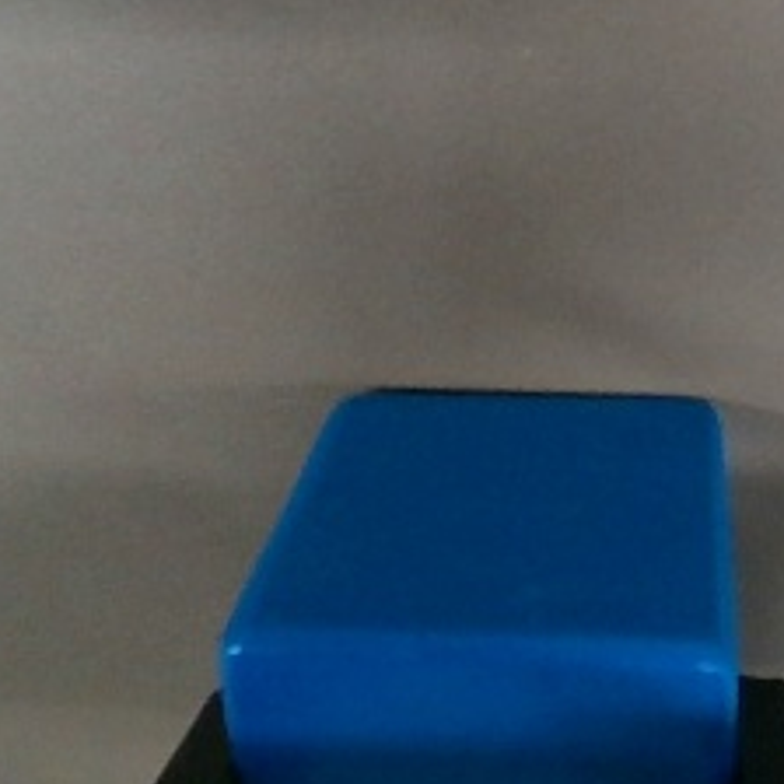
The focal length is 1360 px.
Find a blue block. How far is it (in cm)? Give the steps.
Position in the image: (481, 663)
Endpoints: (224, 693), (731, 711)
Apparent size = √((731 - 224)² + (711 - 693)²) = 507 px
Real size ≈ 4.9 cm
Distance from the camera = focal length × real size / apparent size = 1360 × 4.9 / 507 = 13.1 cm
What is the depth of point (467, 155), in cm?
16.0
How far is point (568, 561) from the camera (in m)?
0.141
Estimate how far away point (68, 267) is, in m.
0.171
